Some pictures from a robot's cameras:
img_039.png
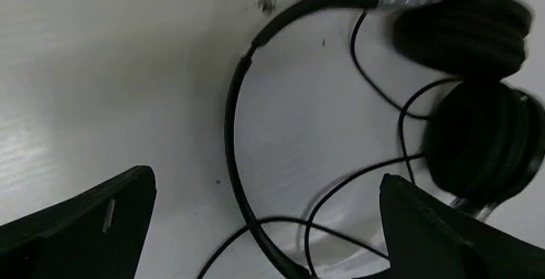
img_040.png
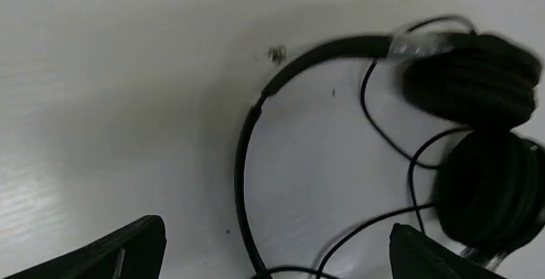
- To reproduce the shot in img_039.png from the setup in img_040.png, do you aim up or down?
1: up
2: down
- 2: down
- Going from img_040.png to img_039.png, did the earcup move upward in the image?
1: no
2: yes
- 2: yes
